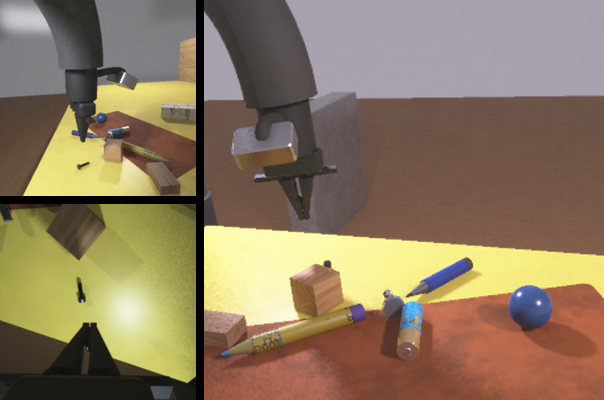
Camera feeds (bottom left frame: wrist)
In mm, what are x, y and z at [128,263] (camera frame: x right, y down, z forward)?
(39, -48, 173)

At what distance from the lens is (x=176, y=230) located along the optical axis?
0.504 feet

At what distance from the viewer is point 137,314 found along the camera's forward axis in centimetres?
20.8

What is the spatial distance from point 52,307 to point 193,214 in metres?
0.207

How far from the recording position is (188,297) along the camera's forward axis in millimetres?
191

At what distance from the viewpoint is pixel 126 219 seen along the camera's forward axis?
0.495 ft

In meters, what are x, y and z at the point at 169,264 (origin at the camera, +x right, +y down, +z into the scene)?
(0.088, -0.046, 0.172)

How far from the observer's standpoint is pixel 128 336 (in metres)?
0.229

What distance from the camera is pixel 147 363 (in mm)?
258

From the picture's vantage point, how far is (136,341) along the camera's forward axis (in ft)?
0.763

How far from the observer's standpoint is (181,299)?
0.193m

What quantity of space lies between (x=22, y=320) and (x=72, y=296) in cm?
10.0

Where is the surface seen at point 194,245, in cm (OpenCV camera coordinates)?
(11.1, -6.5, 16.0)

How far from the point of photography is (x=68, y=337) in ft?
0.778
